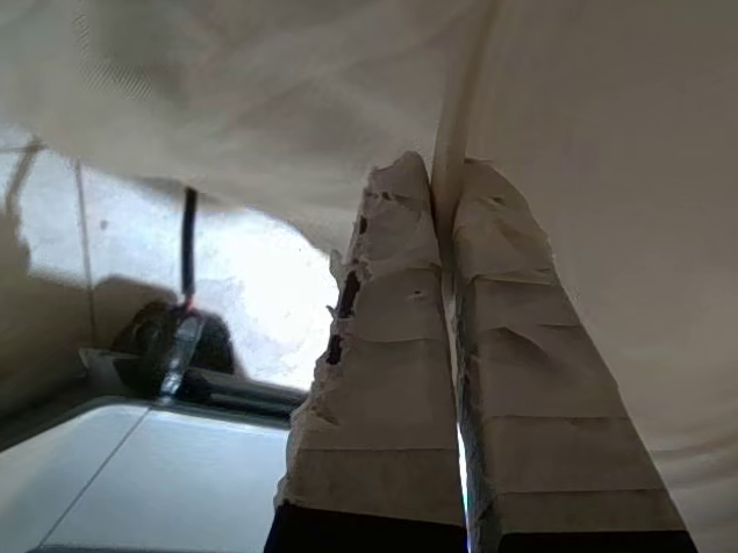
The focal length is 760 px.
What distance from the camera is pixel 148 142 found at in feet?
0.646

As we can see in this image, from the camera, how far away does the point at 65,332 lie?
0.646 meters

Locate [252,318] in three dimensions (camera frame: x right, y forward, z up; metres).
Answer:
(-0.112, 0.737, -0.040)

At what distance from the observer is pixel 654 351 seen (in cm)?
18.9

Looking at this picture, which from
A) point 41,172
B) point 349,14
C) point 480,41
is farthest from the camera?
point 41,172

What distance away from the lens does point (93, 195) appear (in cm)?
61.8

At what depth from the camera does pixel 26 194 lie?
0.591 meters

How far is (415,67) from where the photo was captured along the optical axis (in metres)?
0.187

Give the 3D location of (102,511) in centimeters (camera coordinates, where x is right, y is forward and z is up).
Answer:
(-15.1, 44.0, -13.4)

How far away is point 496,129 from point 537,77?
0.045ft

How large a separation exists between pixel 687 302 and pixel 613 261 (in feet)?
0.090

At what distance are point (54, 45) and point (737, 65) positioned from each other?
0.151m

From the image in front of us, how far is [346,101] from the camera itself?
0.187 m

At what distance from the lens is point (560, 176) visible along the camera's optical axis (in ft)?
0.532

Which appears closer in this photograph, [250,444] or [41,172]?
[250,444]

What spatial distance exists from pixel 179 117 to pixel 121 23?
0.027m

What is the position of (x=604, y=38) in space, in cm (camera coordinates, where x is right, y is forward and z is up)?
(4.9, 15.3, 4.9)

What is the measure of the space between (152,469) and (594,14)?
1.245 ft

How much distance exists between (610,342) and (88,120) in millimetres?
140

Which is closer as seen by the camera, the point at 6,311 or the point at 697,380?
the point at 697,380

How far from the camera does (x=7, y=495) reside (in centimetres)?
41.1

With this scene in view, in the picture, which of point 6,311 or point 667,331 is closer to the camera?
point 667,331

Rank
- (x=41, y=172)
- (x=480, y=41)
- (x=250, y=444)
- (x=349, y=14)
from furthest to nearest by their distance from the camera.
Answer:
(x=41, y=172) → (x=250, y=444) → (x=349, y=14) → (x=480, y=41)
